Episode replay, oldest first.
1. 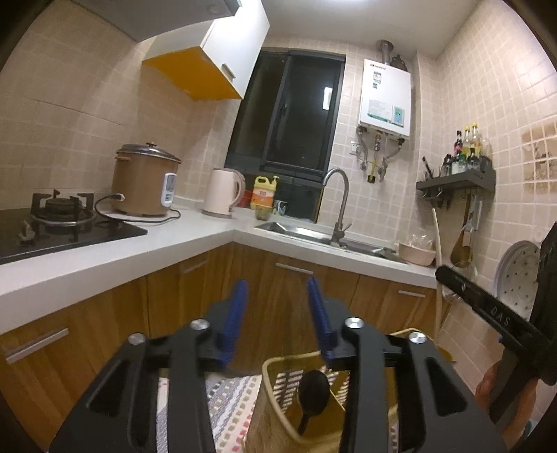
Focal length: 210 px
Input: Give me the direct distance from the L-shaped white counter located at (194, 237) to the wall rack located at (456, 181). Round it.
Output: That's roughly 0.97 m.
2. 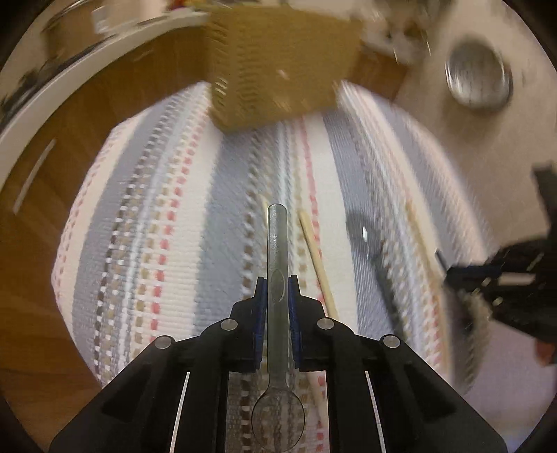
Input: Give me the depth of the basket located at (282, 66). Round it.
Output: Depth: 0.18 m.
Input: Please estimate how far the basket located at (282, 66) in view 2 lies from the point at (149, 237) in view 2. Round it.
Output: approx 0.22 m
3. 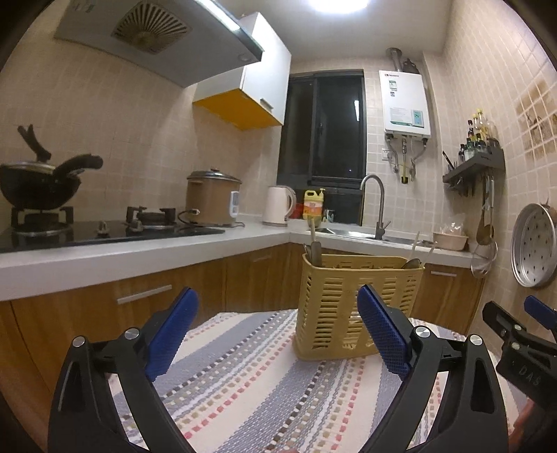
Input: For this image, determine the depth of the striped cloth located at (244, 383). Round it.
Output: 0.22 m or so.
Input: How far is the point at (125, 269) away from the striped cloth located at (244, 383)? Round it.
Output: Estimated: 0.28 m.
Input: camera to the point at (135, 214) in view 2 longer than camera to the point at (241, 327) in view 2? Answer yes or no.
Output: yes
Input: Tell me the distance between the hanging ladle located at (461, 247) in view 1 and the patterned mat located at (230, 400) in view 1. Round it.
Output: Close to 0.93 m.
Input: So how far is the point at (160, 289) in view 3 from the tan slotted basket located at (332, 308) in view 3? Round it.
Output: roughly 0.36 m
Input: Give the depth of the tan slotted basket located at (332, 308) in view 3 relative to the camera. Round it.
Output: The camera is 0.25 m from the tan slotted basket located at (332, 308) in view 3.
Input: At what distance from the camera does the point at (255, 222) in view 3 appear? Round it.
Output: It's roughly 1.31 m from the lens.
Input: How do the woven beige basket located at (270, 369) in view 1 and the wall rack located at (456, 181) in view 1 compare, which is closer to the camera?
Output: The woven beige basket.
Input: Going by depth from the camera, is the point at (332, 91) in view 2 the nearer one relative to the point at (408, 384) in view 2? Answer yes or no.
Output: no
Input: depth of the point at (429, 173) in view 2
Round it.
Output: About 0.25 m.
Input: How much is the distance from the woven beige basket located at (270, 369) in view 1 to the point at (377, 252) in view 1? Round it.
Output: They're about 1.08 m apart.
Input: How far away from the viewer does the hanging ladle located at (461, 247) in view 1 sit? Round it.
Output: Looks like 0.64 m.
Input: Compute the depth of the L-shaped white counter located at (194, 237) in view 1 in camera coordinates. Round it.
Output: Roughly 0.55 m from the viewpoint.
